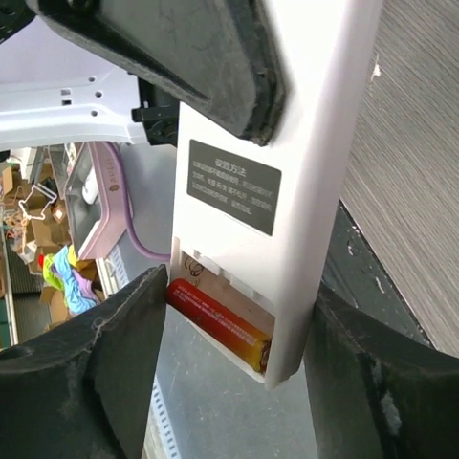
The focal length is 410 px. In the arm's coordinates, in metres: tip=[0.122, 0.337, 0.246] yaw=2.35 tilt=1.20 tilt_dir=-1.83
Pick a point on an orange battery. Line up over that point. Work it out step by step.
Orange battery: at (235, 334)
Going straight down, the gripper lands at: (230, 277)
Gap right in the picture ~ 0.023 m
Gap up in the picture ~ -0.015 m
Picture right, in the arm's axes = (cos(yaw), sin(yaw)) = (cos(2.35), sin(2.35)) = (-0.703, 0.711)
Picture up, in the arm's axes = (-sin(yaw), cos(yaw)) = (-0.711, -0.703)
Move = gap right * picture right + gap up * picture up = 0.023 * (-0.703, 0.711) + (-0.015) * (-0.711, -0.703) = (-0.006, 0.027) m
Target = tip + move = (0.122, 0.337) + (-0.006, 0.027) = (0.116, 0.364) m
Distance to move = sqrt((-0.006)**2 + 0.027**2) = 0.028 m
Lined up before moving (within 0.02 m)? 0.028 >= 0.02, so no
